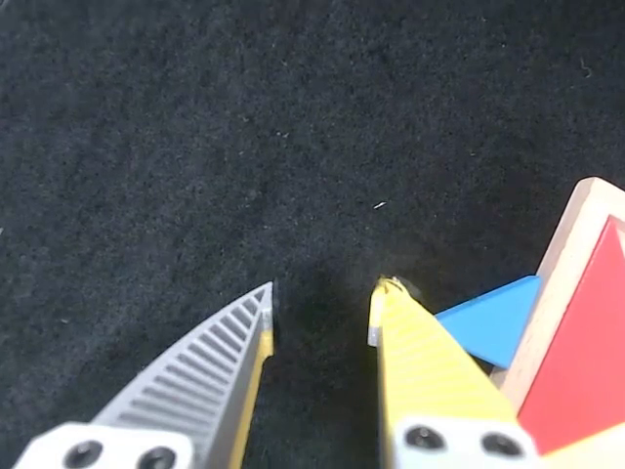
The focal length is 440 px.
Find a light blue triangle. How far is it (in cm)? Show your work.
Position in the image: (485, 319)
Edge pixels: (486, 293), (512, 357)
Size in the image = √((512 - 486)² + (357 - 293)²) = 69 px
True size ≈ 2.3 cm
Depth = focal length × true size / size in the image = 440 × 2.3 / 69 = 14.7 cm
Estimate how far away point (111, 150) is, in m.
0.144
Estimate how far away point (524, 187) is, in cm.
15.8
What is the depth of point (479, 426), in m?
0.081
